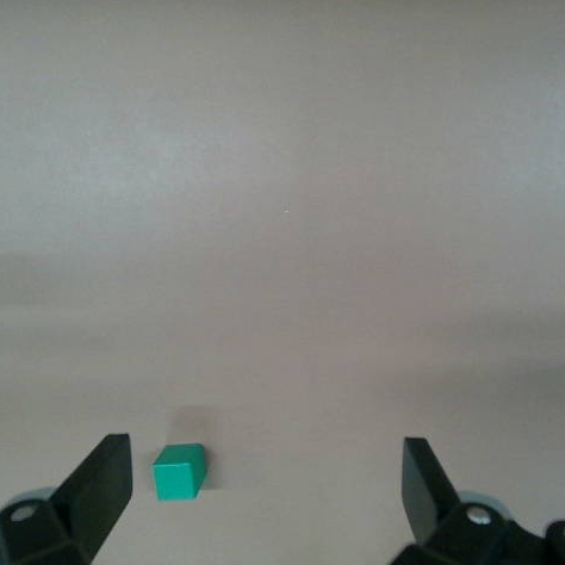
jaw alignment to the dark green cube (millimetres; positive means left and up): 133, -216
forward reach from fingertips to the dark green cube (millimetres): 372
